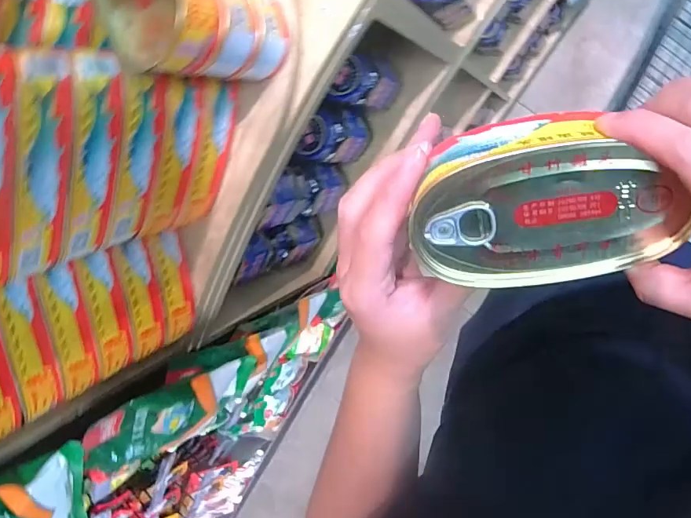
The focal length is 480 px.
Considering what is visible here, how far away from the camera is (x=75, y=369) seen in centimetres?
33.4

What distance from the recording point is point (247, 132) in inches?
15.46

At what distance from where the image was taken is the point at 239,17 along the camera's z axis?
0.296 m

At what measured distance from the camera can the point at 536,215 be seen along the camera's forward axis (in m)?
0.207

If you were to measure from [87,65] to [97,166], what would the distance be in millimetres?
65

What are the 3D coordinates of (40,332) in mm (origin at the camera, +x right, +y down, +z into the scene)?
(-233, 51, 307)

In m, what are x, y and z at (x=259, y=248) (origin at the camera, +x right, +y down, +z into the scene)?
(-0.109, -0.013, 0.603)

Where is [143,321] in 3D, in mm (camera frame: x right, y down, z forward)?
(-182, 53, 400)

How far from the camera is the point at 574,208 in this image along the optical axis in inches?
7.93

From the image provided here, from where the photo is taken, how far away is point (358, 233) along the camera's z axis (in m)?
0.243

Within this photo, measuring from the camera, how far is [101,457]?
416 millimetres

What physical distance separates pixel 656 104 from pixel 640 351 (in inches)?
8.85

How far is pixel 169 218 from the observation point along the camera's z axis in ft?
1.232

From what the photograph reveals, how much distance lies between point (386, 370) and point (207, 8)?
259mm

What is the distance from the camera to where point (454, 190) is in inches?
8.07
